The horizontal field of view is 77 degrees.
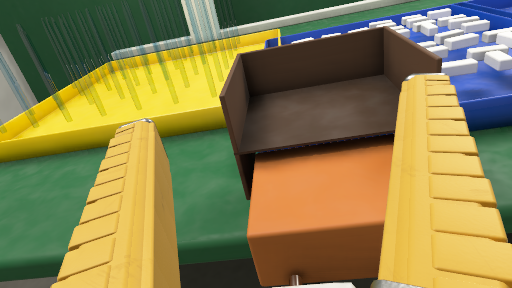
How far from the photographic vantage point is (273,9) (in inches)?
83.65

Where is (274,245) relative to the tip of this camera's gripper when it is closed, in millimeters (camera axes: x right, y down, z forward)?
(6, 98, 111)

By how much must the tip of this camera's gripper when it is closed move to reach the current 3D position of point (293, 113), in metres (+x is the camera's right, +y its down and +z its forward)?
(0.040, -0.029, 0.265)

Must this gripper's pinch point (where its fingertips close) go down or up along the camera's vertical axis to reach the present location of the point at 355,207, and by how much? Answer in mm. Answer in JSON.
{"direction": "down", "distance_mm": 66}

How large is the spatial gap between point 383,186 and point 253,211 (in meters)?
0.121

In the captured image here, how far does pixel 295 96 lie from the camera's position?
1.589 ft

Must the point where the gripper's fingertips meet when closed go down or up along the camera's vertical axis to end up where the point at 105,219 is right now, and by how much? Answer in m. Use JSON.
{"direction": "down", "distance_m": 0.033}

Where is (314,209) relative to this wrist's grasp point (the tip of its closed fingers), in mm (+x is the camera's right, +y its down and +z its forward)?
(42, 69, 120)

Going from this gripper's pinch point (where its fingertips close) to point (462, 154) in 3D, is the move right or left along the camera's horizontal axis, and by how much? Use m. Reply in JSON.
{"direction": "right", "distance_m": 0.047}

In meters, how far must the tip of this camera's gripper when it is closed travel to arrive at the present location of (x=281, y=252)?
0.156

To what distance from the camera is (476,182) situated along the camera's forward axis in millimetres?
78

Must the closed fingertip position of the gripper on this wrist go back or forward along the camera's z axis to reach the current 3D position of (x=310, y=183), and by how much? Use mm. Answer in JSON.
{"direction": "forward", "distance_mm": 153}

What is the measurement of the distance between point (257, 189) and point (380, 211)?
4.67 inches

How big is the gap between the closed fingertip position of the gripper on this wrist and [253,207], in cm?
15.6

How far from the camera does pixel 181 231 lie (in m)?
0.484

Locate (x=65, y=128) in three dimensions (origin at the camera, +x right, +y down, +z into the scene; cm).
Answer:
(-57.7, -4.7, 98.6)

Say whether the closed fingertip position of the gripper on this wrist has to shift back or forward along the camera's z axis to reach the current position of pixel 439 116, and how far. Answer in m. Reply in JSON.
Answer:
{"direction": "back", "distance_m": 0.059}

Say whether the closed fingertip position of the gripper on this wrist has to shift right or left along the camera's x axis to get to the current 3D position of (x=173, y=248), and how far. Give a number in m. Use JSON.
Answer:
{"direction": "left", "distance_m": 0.038}

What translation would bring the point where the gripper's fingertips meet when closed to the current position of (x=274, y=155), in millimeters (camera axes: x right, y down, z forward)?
(12, 25, 214)

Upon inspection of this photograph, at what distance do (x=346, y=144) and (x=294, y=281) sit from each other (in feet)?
0.538
